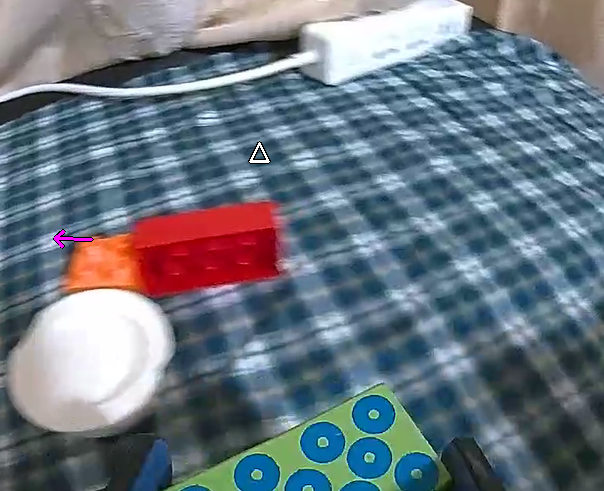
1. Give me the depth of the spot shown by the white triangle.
0.315 metres.
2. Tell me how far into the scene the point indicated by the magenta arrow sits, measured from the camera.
0.261 metres.
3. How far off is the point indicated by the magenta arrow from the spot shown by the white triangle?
0.131 metres.
